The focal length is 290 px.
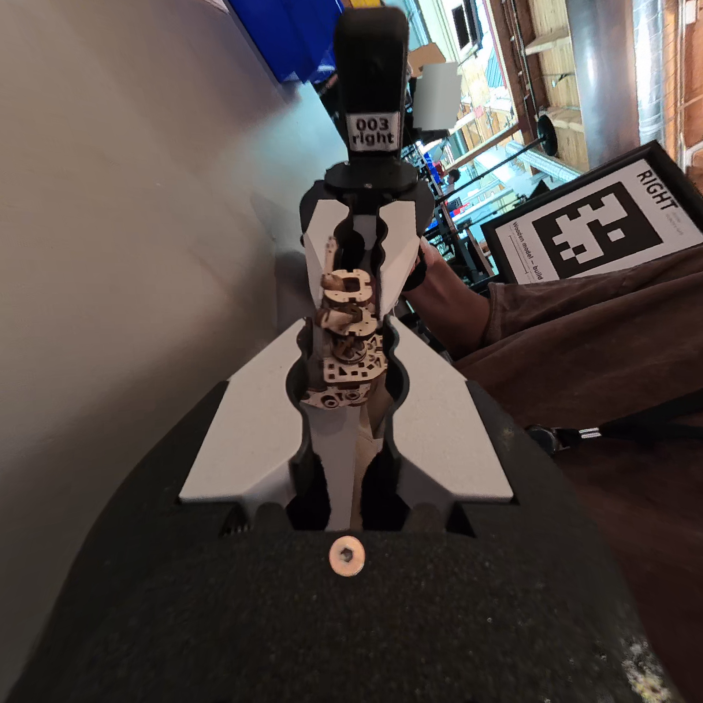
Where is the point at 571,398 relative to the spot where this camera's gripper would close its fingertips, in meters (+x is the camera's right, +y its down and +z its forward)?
(0.228, 0.063, 0.152)

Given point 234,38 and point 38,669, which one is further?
point 234,38

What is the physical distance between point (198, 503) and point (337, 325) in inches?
3.72

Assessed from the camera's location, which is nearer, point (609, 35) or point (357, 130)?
point (357, 130)

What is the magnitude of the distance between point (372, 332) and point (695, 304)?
1.212 ft

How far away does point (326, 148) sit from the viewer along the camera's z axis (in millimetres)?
464

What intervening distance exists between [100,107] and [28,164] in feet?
0.20

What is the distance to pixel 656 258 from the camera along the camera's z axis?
499 mm

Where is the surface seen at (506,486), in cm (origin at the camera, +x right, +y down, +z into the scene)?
(3.4, 3.0, 6.5)

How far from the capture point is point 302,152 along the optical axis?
14.13 inches

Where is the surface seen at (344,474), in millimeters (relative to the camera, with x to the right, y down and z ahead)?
(-5, 82, 196)

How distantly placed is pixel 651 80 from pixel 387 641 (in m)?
4.42

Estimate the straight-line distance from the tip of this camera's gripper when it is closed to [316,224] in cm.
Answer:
8.8

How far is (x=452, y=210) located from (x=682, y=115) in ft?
8.46

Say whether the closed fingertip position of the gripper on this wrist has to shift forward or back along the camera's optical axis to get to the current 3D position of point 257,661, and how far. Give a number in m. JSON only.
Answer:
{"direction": "back", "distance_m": 0.113}

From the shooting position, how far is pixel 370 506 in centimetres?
20.5

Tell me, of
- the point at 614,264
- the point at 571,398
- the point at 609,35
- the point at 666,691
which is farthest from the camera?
the point at 609,35

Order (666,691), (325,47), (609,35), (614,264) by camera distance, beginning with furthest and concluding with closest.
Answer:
(609,35)
(614,264)
(325,47)
(666,691)

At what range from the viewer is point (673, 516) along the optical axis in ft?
0.68

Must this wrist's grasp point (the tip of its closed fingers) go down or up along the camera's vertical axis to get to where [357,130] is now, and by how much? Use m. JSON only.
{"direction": "up", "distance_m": 0.151}

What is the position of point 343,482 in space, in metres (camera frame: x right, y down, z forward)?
(-0.005, 0.086, 0.193)

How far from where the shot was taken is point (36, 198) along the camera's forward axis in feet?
0.34

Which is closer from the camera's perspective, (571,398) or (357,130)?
(357,130)

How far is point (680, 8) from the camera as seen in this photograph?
235.0 cm

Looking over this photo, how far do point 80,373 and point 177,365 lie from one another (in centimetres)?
3.2

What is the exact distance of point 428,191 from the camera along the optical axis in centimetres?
21.7

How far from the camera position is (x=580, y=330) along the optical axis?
12.85 inches
